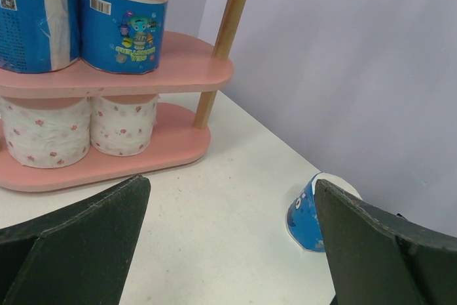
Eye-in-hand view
Moving a pointer leftward across the image, is the white barcode sticker @ (101, 6) reached after the blue roll @ (20, 22)?
=> No.
Want the white roll @ (46, 131) closer to the image centre? Push it from which side, left or right?
=> Left.
Say someone nudges the white barcode sticker @ (101, 6) straight away from the middle of the picture. Would it slide left or right?
=> Left.
